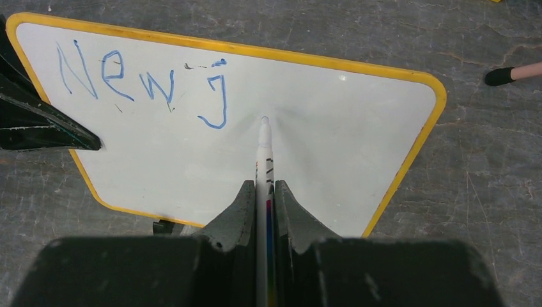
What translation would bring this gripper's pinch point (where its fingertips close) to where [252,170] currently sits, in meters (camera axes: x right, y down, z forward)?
(-0.014, -0.003, 0.097)

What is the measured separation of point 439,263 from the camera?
0.105 ft

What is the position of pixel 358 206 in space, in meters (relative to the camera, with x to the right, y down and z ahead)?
(0.079, 0.046, 0.245)

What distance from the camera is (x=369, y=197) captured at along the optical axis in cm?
23.6

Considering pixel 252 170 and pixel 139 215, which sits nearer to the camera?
pixel 252 170

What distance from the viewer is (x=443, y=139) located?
1.096ft

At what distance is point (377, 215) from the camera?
24.8 centimetres

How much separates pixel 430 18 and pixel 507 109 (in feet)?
0.489

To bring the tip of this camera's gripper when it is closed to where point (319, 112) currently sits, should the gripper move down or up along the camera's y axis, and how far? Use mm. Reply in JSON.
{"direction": "up", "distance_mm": 47}

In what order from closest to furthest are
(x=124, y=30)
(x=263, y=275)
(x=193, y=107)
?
1. (x=263, y=275)
2. (x=124, y=30)
3. (x=193, y=107)

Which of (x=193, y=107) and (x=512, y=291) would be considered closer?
(x=193, y=107)

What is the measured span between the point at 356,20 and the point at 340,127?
234 millimetres

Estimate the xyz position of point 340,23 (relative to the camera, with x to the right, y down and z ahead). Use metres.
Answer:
(0.094, -0.172, 0.362)

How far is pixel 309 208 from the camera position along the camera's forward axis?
258 millimetres

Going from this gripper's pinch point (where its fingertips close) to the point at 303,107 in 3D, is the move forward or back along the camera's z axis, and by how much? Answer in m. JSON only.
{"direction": "forward", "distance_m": 0.046}

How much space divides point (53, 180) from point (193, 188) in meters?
0.213

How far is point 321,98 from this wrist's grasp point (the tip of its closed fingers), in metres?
0.077

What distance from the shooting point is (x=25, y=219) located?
0.342 m

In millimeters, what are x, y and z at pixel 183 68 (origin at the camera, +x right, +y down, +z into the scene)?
(-59, -59, 190)

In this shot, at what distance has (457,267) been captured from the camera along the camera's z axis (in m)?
0.032

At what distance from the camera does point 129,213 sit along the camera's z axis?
33.8cm

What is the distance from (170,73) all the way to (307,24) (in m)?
0.237

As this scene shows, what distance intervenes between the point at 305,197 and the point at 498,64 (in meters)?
0.313

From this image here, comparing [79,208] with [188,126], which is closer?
[188,126]

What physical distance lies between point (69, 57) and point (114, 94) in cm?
3.7

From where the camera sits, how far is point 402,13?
360 millimetres

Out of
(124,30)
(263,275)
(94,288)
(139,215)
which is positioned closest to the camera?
(94,288)
